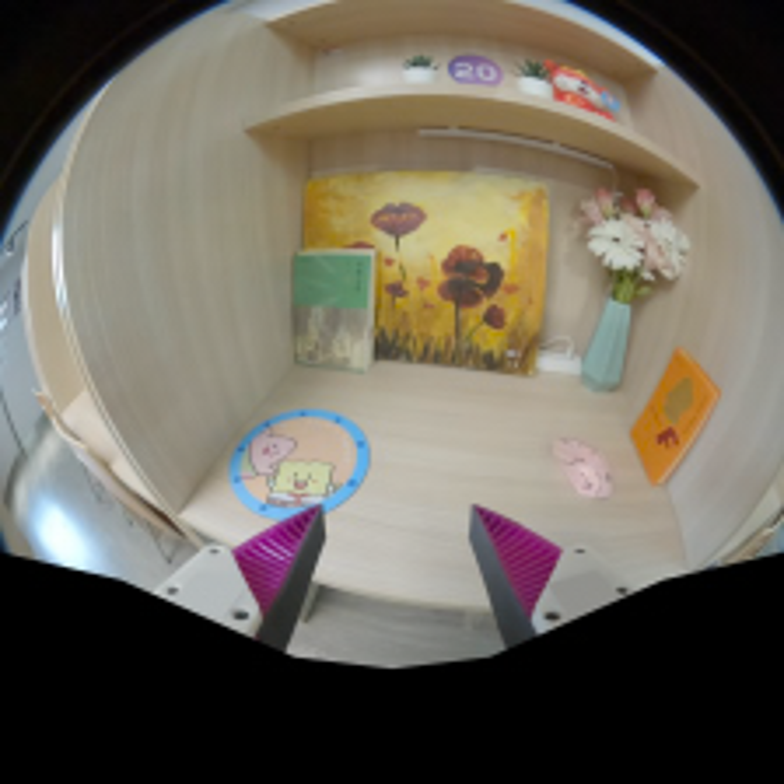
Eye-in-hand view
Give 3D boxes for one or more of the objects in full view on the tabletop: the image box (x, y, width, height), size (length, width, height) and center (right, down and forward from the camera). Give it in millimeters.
pink cartoon coaster: [553, 438, 59, 59], [115, 50, 37], [273, 109, 371] mm

